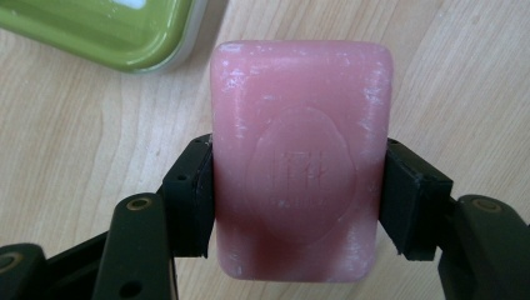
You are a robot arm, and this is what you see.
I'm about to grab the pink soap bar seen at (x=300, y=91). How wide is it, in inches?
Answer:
1.9 inches
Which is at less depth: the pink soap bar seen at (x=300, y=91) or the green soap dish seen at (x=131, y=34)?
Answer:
the pink soap bar
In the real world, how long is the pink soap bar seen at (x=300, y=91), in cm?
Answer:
6.9 centimetres
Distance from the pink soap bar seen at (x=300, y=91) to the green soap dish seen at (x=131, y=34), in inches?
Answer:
3.8 inches
